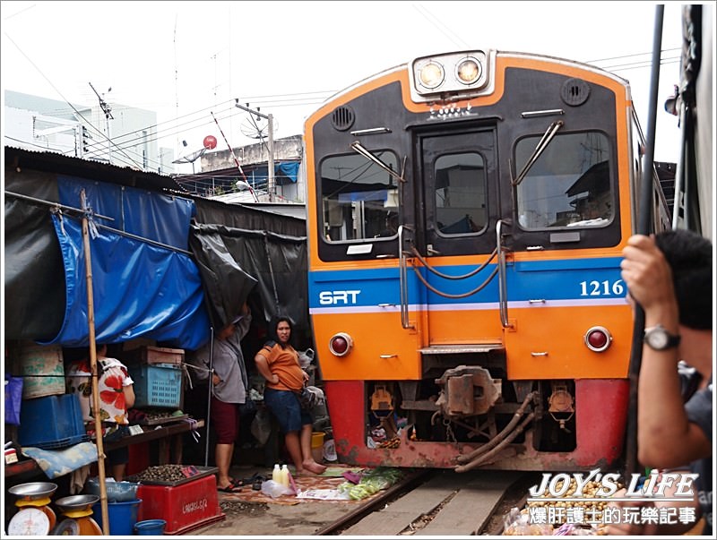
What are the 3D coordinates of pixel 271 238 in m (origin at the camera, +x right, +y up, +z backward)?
(-1.02, 0.37, -9.41)

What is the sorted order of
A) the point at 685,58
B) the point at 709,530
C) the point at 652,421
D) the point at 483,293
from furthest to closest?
the point at 483,293, the point at 685,58, the point at 709,530, the point at 652,421

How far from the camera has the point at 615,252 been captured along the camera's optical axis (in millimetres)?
6336

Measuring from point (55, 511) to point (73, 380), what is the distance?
0.96m

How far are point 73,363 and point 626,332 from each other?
4.29 meters

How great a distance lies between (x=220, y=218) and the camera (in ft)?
28.0

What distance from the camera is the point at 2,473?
4605mm

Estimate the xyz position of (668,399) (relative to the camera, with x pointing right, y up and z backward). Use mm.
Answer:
(855, -359, -2223)

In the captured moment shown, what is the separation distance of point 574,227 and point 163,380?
3.75m

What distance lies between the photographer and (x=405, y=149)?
274 inches

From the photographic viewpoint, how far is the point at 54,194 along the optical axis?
19.9 feet

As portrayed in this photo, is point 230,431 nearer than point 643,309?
No

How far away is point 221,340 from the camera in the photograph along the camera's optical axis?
314 inches

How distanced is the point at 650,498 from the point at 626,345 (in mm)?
3579

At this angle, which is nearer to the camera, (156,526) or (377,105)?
(156,526)

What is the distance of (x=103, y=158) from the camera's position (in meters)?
23.0

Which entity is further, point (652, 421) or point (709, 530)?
point (709, 530)

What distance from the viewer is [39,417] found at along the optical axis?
568 cm

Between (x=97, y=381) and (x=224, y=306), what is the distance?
205 centimetres

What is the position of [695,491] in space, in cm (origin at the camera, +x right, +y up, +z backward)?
(109, -72, -261)

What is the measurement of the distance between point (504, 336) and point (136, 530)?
10.4ft

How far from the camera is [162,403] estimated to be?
7094 mm

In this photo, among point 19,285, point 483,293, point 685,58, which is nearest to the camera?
point 685,58
